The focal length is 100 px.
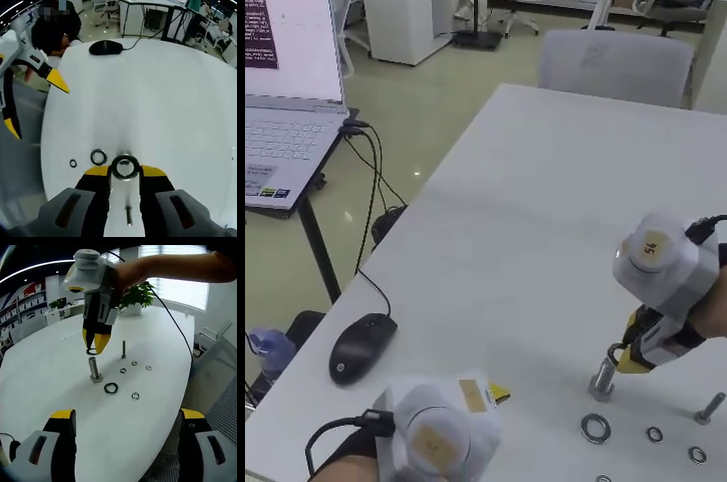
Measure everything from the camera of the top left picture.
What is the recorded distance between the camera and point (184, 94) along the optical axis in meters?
0.235

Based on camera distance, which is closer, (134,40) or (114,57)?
(114,57)

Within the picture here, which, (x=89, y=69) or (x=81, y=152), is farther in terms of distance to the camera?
(x=89, y=69)

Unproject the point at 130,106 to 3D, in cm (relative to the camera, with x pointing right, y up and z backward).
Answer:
(2.8, 2.8, -23.2)

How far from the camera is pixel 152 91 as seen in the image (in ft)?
0.789

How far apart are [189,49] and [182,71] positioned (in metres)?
0.189

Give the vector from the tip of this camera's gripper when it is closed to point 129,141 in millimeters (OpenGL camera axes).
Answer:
(14, 19, -86)

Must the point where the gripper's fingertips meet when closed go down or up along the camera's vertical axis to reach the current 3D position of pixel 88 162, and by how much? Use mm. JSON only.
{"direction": "down", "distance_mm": 28}

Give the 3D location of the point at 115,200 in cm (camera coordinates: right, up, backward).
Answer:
(-0.8, -17.3, -17.2)

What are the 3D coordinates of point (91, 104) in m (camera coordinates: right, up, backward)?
(-0.063, 0.032, -0.238)

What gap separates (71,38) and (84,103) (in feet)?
3.009

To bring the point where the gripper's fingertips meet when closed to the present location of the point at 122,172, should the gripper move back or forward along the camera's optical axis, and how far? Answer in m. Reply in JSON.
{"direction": "forward", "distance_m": 0.067}

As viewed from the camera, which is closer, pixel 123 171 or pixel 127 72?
pixel 123 171

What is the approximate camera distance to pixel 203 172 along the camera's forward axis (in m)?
0.171

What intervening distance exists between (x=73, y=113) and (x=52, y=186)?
0.651 ft

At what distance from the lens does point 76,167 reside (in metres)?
0.198

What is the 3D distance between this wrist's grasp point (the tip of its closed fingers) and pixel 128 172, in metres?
0.081

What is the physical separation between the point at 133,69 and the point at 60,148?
27.1 cm

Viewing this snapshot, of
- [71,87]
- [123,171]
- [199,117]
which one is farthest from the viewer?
[71,87]

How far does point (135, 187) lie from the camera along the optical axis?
18.0cm

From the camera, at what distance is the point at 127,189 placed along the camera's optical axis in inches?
7.04

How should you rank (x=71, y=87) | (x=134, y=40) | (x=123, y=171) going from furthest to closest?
(x=134, y=40)
(x=71, y=87)
(x=123, y=171)

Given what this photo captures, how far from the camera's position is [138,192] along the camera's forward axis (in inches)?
6.91

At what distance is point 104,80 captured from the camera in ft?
0.843

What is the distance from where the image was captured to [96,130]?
21.9cm

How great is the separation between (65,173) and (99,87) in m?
0.223

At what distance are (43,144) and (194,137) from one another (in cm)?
38.0
